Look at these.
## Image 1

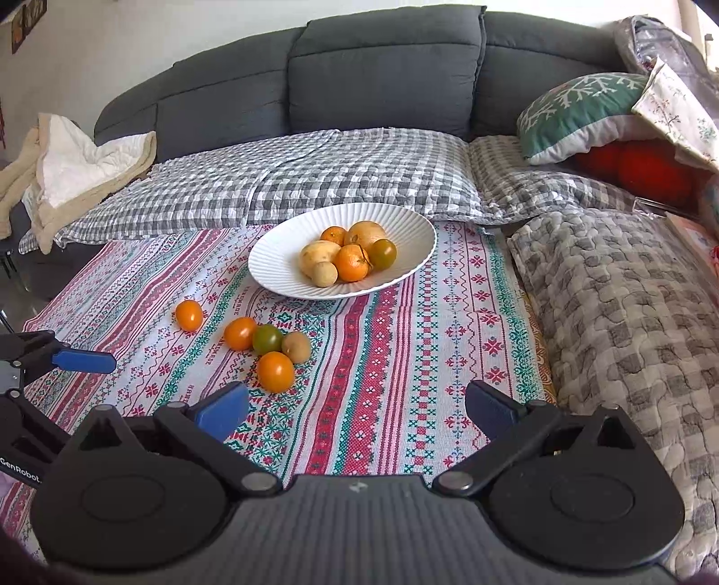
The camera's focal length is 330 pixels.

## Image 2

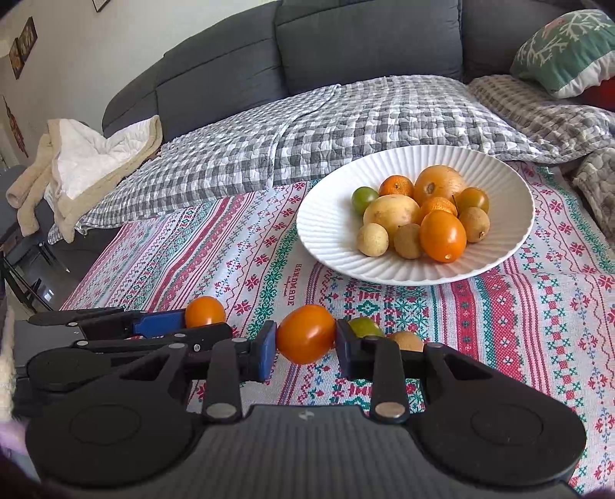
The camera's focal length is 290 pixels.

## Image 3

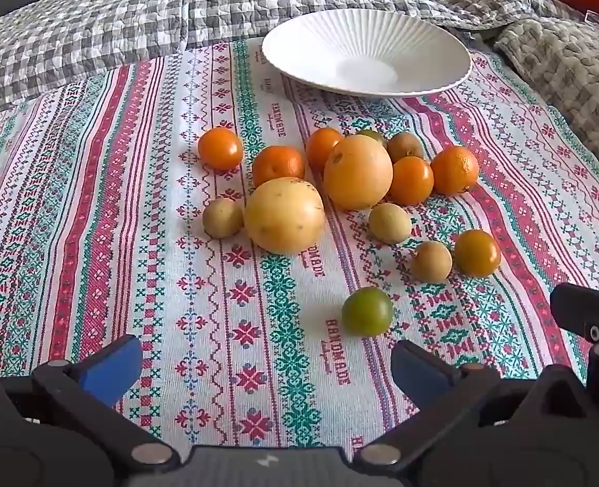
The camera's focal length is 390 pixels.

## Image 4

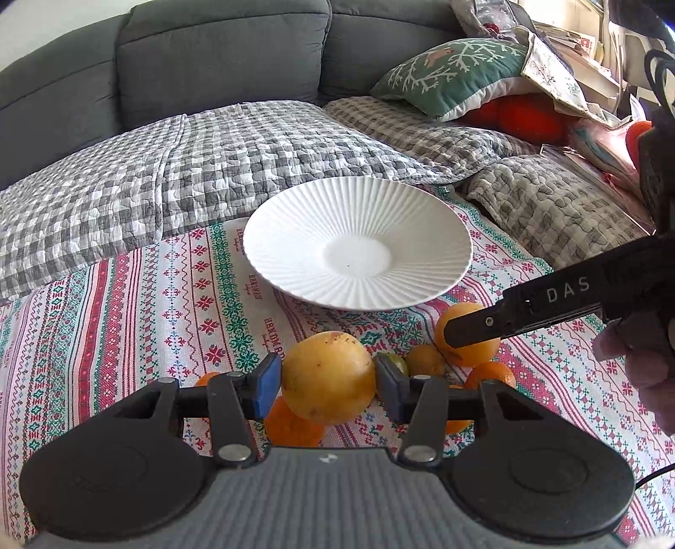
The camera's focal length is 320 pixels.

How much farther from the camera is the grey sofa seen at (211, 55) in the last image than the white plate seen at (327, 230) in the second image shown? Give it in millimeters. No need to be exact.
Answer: 346
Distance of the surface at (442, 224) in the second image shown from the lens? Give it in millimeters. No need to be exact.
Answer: 171
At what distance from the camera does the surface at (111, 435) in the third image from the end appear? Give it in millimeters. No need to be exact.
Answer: 39
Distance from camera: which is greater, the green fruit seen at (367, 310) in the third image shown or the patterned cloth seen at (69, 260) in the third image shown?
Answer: patterned cloth
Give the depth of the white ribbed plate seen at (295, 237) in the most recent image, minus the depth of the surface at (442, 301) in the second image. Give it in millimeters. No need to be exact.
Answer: 138
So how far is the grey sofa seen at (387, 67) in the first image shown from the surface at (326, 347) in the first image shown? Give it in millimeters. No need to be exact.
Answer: 832
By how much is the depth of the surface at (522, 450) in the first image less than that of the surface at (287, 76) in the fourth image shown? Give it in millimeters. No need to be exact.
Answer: 618
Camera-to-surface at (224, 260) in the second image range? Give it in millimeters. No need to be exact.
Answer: 303
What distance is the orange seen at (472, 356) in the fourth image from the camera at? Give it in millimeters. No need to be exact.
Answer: 194
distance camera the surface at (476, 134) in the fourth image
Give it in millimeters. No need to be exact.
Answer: 422
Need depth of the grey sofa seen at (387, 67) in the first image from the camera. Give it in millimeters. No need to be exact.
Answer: 751
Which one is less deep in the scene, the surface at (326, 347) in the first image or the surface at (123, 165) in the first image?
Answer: surface at (326, 347) in the first image
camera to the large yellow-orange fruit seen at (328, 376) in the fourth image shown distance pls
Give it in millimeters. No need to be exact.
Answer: 136
